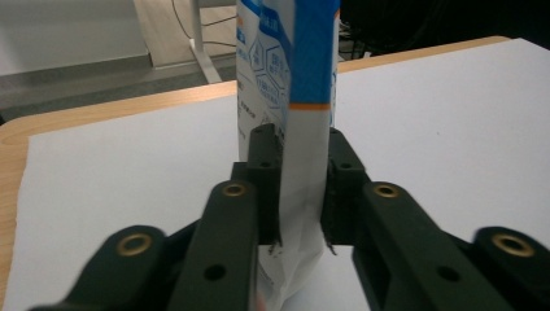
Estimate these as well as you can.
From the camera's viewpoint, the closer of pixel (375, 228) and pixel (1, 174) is pixel (375, 228).
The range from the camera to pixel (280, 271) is 96 mm.
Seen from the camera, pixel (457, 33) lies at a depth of 1273 mm.
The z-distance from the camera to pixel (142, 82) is 1432 mm.
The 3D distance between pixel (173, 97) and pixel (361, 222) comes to 281 mm.
